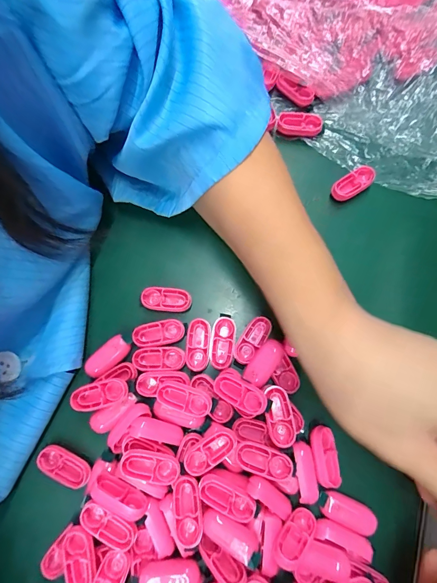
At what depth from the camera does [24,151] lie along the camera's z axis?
0.528 ft

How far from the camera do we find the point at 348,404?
0.155 meters

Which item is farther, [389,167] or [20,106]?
[389,167]

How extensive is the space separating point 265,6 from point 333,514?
0.338 metres

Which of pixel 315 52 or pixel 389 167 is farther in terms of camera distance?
pixel 389 167

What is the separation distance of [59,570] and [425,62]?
38.8 centimetres

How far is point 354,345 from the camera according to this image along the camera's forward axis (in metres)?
0.157

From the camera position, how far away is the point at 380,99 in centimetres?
22.5

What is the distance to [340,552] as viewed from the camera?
0.183m

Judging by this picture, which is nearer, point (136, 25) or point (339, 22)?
point (136, 25)

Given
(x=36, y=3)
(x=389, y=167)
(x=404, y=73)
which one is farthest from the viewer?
(x=389, y=167)

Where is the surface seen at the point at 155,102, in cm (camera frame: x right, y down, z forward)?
(-3.5, -10.5, 18.3)

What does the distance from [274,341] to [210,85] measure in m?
0.150

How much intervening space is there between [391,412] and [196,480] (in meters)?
0.117

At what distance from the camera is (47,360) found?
0.687 ft

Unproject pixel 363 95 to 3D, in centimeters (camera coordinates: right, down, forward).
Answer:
(9.9, -13.4, 22.7)

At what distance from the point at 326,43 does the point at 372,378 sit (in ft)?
0.743

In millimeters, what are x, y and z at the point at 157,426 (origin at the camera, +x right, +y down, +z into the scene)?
(-37, 82, 201)

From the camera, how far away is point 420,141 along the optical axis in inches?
8.69

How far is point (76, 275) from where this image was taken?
230mm

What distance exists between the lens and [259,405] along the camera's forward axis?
7.68 inches

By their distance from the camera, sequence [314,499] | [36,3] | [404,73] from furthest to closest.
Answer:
[404,73]
[314,499]
[36,3]

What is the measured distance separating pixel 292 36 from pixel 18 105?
0.622 feet
